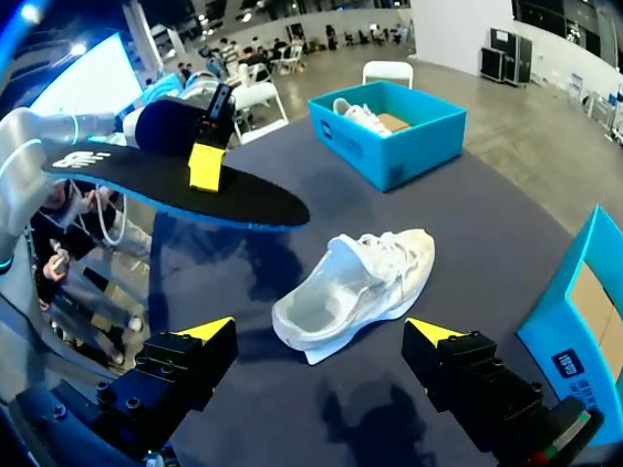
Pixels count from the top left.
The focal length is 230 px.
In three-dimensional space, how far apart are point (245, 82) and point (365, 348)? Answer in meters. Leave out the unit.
3.095
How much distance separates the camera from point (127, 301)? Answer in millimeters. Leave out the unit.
1569
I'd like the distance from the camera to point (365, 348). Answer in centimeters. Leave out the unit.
31.8
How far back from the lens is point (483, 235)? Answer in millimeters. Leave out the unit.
379
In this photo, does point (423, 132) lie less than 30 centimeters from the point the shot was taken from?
No.
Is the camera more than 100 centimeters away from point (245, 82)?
Yes.
